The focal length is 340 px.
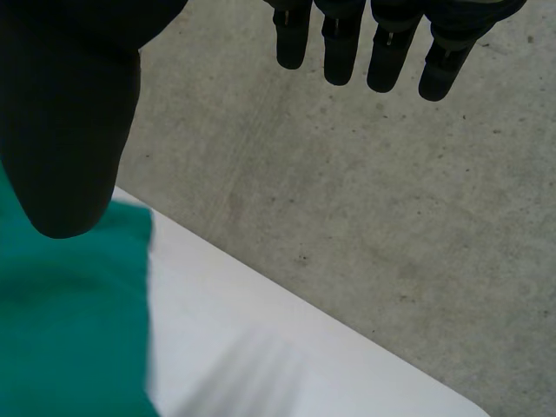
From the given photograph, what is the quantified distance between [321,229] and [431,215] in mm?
203

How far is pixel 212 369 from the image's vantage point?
0.395 metres

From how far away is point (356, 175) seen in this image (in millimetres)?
652

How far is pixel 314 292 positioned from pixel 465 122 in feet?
1.380

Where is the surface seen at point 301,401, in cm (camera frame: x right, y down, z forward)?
(3.3, 23.9, 41.4)

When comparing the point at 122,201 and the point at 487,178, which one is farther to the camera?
the point at 122,201

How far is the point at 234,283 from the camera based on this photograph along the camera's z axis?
625mm

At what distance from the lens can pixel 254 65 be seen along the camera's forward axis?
689 mm

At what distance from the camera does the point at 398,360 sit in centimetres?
64.5

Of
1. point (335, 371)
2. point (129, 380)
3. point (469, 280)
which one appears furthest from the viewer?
point (469, 280)

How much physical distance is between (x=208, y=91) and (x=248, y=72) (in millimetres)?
94

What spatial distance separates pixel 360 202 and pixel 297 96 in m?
0.241

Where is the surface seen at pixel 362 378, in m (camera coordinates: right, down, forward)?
(0.136, 0.268, 0.528)

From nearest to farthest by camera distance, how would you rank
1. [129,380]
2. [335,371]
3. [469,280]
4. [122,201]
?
[129,380] < [335,371] < [469,280] < [122,201]

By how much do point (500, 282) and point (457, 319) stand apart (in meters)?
0.100

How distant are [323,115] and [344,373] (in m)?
0.451

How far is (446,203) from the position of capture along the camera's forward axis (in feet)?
2.009

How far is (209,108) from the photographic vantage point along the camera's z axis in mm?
725

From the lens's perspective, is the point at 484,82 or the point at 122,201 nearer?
the point at 484,82

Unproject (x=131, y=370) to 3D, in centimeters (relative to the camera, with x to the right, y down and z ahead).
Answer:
(-14.5, 16.7, 34.3)

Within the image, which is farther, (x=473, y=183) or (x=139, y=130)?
(x=139, y=130)

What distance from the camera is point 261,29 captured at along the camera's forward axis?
26.74 inches

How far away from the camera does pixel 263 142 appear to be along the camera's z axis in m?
0.699
